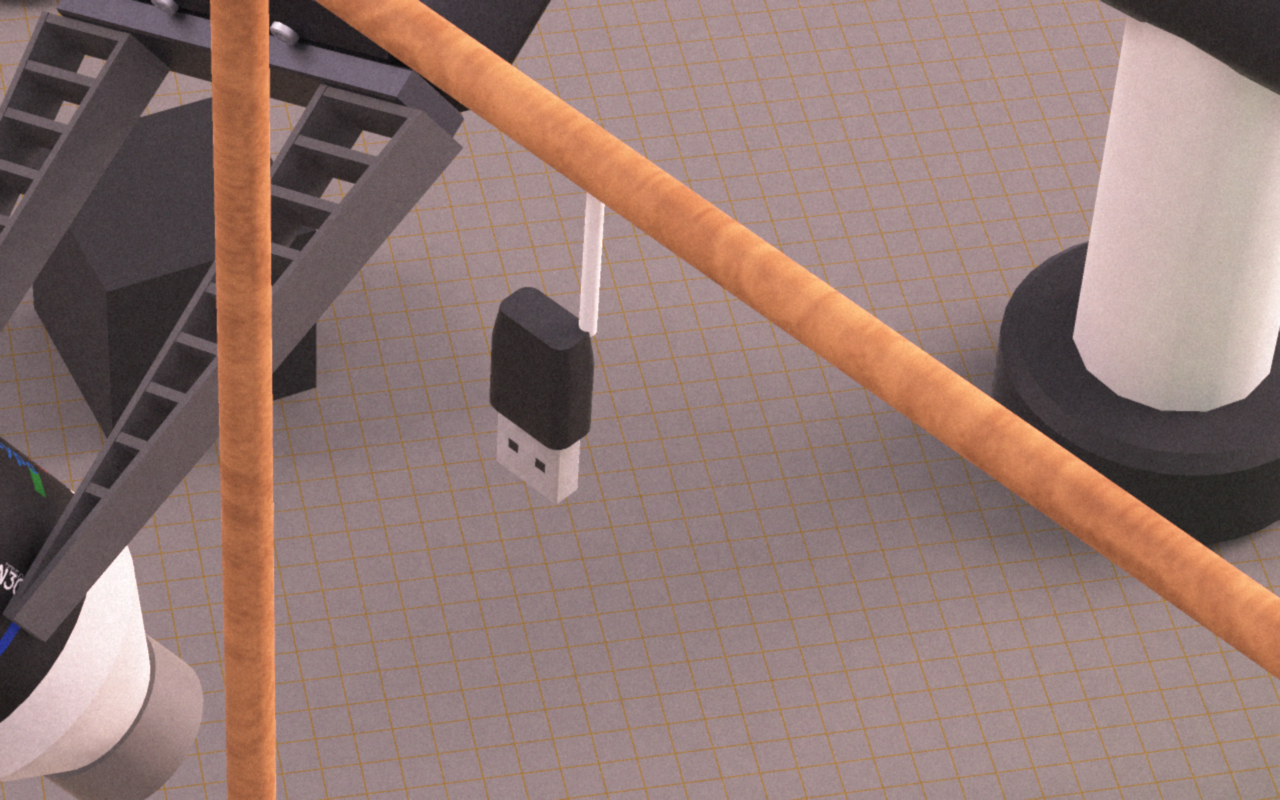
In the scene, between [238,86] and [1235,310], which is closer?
[238,86]

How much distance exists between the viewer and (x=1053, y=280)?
121.7cm

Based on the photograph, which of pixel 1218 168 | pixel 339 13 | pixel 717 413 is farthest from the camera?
pixel 717 413

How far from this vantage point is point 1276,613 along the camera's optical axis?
1.779 ft

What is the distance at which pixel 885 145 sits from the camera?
1304mm

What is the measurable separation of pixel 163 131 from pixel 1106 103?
0.287 metres

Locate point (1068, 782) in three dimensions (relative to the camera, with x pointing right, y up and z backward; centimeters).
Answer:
(10.8, -9.6, -114.0)

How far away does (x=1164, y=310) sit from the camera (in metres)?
1.161

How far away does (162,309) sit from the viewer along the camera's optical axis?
1.176 m

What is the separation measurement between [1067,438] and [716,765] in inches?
5.13

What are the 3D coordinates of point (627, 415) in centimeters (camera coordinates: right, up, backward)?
(-0.3, -0.4, -122.3)

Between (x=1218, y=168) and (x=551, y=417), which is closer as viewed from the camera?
(x=551, y=417)

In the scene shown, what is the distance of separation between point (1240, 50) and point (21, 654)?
1.446 ft

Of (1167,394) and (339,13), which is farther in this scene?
(1167,394)

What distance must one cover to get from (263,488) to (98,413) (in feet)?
1.658

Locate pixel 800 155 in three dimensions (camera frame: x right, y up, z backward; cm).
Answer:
(4.6, 7.0, -129.9)

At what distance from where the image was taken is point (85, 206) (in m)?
1.184

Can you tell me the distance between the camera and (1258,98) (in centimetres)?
110.7

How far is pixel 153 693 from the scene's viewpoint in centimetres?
77.2

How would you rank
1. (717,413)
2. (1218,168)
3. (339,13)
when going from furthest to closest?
(717,413) → (1218,168) → (339,13)

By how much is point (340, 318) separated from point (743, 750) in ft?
0.605

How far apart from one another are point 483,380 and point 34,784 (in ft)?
0.595

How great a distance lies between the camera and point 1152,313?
1164 mm
